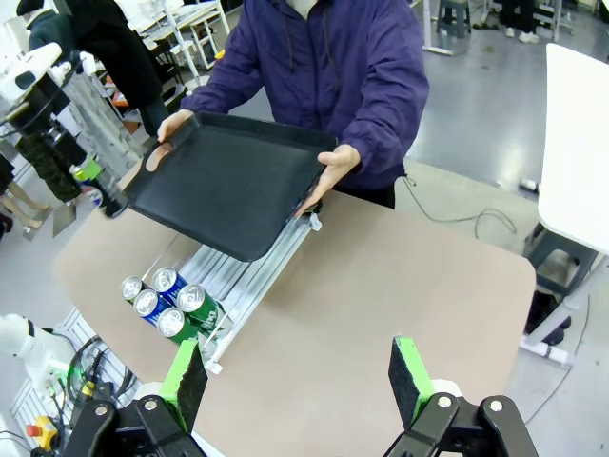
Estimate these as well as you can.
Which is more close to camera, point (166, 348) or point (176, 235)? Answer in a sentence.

Of point (166, 348) and point (176, 235), the shallower in depth is point (166, 348).

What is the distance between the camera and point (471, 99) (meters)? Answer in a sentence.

The estimated depth of point (471, 99) from the camera is 2.270 metres.

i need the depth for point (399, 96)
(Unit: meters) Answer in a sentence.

In camera coordinates, point (399, 96) has a depth of 0.598 metres.

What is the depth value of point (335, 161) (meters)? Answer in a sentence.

The camera sees point (335, 161) at a depth of 0.527 metres.

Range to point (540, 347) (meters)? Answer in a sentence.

The estimated depth of point (540, 347) from the camera is 1.231 metres.

